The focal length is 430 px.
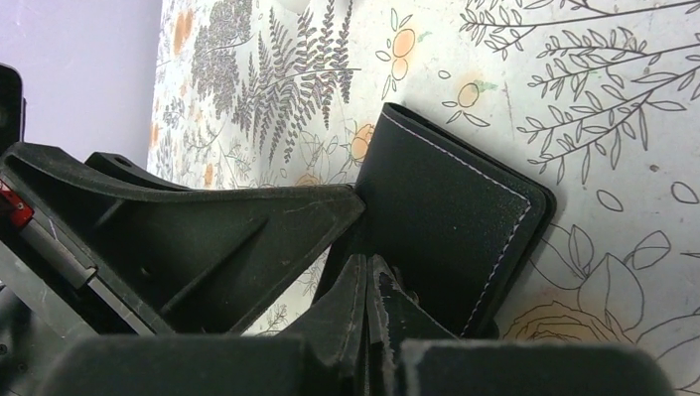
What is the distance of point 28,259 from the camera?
0.479 ft

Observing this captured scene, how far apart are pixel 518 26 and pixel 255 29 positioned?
0.21 metres

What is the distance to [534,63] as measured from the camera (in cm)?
11.9

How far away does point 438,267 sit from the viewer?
0.429 ft

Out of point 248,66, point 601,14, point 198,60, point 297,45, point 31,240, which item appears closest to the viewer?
point 601,14

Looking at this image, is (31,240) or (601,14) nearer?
(601,14)

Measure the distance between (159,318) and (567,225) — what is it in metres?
0.13

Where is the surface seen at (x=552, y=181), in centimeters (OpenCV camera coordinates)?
(5.4, -0.5, 11.3)

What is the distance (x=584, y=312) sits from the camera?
103mm

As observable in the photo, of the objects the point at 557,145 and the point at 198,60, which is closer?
the point at 557,145

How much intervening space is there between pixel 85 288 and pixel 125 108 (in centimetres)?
53.1

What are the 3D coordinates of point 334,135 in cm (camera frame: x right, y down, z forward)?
(-0.7, -2.9, 20.5)

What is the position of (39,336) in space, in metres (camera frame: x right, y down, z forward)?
(-0.109, 0.049, 0.153)

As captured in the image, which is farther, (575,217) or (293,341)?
(575,217)

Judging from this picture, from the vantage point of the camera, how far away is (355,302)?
9.9 centimetres

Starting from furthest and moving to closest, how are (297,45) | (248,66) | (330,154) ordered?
(248,66), (297,45), (330,154)

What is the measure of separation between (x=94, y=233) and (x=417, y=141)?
0.12 m

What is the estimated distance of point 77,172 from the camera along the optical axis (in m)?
0.15

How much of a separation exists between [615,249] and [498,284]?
30 millimetres

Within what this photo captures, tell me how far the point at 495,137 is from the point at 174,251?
0.384ft

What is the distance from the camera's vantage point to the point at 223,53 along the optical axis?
34.8 cm

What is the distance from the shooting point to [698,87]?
8.7 centimetres

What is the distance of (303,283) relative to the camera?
0.733ft
